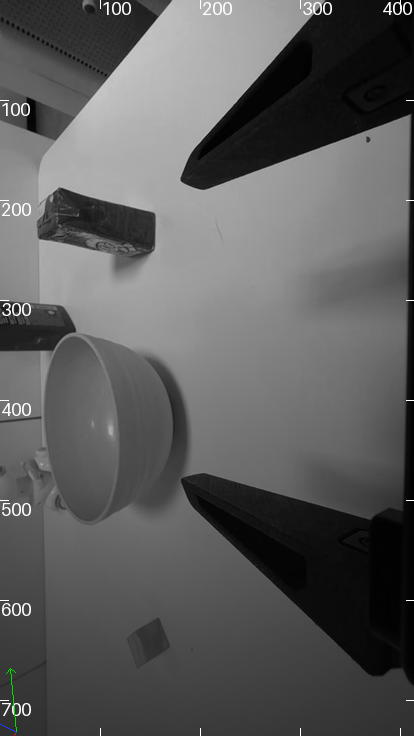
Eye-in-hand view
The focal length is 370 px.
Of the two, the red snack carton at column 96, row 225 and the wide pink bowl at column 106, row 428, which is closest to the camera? the red snack carton
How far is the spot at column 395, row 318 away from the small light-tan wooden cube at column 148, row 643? approx. 34.5 cm
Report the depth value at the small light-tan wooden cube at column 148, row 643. approx. 33.3 cm
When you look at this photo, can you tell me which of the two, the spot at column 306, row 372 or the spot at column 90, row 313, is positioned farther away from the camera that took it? the spot at column 90, row 313
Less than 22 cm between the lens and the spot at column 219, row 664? no
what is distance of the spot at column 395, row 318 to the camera approx. 18.4 cm
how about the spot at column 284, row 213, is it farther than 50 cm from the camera no
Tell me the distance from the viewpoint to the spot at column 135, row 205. approx. 36.3 cm
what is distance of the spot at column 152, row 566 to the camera approx. 35.5 cm
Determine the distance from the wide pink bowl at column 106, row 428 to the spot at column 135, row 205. approx. 22.0 cm
